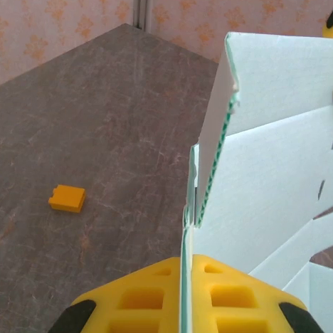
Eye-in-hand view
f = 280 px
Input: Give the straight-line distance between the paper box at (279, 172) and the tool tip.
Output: 8.7 cm in a straight line.
